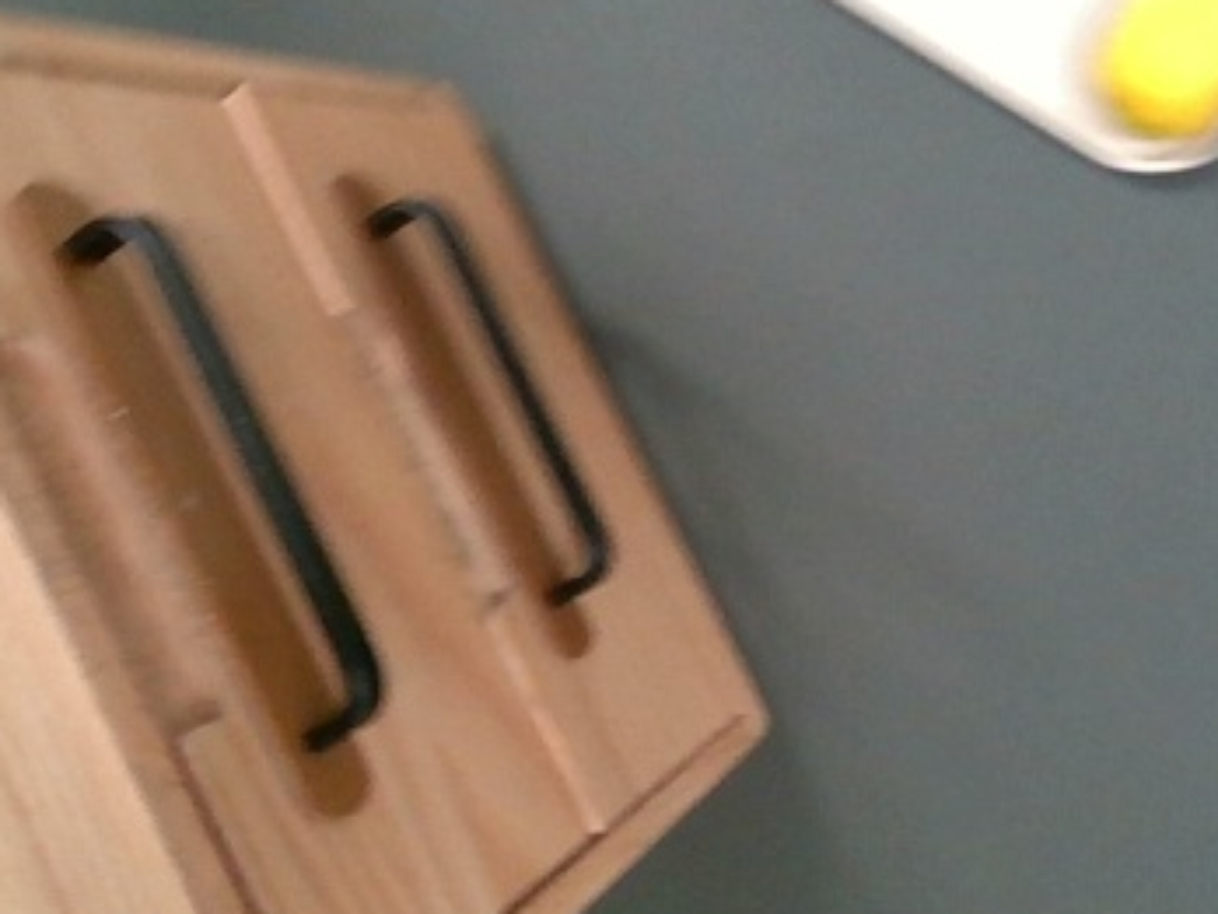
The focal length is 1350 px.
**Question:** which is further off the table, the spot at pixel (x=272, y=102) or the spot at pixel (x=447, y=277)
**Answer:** The spot at pixel (x=272, y=102)

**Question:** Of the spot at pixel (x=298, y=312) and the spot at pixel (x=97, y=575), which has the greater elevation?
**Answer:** The spot at pixel (x=97, y=575)

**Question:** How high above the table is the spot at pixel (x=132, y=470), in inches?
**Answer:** 11.5 inches

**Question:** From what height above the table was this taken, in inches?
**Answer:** 22.2 inches

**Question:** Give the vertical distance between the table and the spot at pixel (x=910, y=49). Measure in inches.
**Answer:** 0.0 inches

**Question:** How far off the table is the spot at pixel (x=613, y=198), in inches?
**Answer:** 0.0 inches

